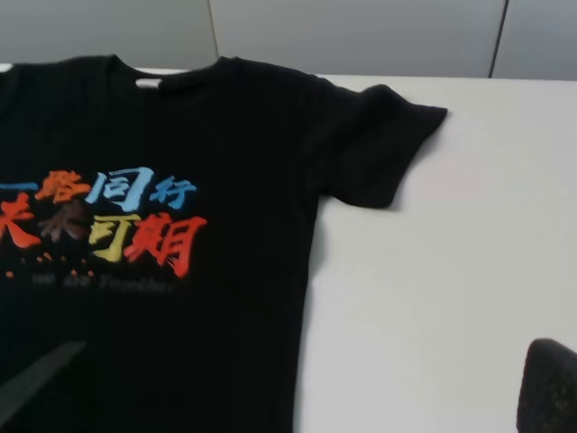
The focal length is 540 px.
How much distance separates the camera from the surface at (271, 90)? No need to be exact.
Answer:
64 centimetres or so.
Under 27 centimetres from the camera, the surface at (32, 211)?
Answer:
nope
what depth is the surface at (490, 353) at
No need to be exact.
Answer:
About 40 centimetres from the camera.
distance from camera to the surface at (383, 361)? No need to be exact.
Answer:
Close to 41 centimetres.
What depth would a depth sensor at the camera report for the surface at (156, 302)? No need to be exact.
Answer:
Depth: 45 centimetres.
Guess how far the surface at (166, 377) is from the lens. No need to be exact.
Answer:
Maybe 41 centimetres.
Camera-to-surface at (206, 380) range? No need to be exact.
Answer:
That's 40 centimetres.
Estimate the true distance between the surface at (271, 90) and the surface at (156, 302). No need to be exact.
Answer:
I get 30 centimetres.
